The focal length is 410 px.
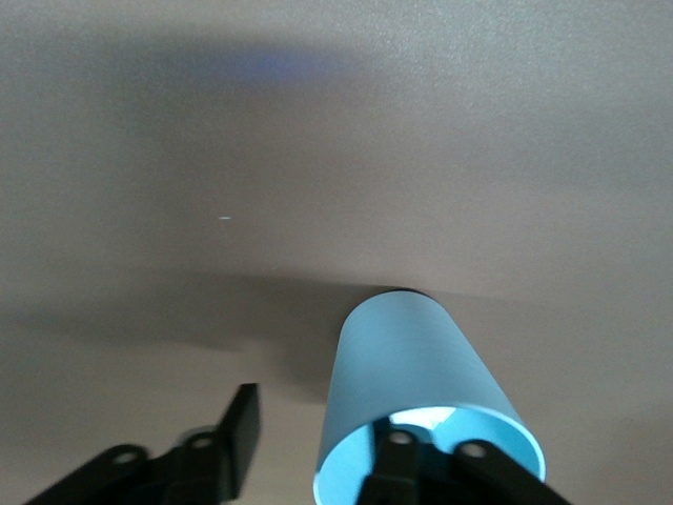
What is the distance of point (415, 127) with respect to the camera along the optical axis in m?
0.16

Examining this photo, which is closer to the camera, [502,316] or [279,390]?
[502,316]

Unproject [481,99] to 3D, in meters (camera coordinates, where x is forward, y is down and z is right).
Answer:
(0.158, -0.060, 0.055)

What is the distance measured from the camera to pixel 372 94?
0.16 metres

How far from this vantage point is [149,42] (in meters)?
0.15

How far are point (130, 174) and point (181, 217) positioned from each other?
0.088ft

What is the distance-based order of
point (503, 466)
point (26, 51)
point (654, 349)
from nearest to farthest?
point (503, 466), point (26, 51), point (654, 349)

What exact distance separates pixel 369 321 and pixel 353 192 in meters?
0.06

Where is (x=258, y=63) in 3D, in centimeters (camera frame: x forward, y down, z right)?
(15.2, -7.2, -3.0)

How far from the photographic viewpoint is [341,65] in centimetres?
15.3

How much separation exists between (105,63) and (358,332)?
0.14 m

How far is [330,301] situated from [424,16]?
12.6cm

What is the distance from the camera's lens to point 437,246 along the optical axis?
185 mm

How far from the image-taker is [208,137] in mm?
164

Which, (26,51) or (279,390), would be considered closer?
(26,51)

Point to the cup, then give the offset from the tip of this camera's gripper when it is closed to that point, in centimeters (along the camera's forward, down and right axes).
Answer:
(405,359), offset (-2.8, -2.5, 3.3)

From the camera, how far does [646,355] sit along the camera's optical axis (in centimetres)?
21.3

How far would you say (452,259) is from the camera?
18.8 cm
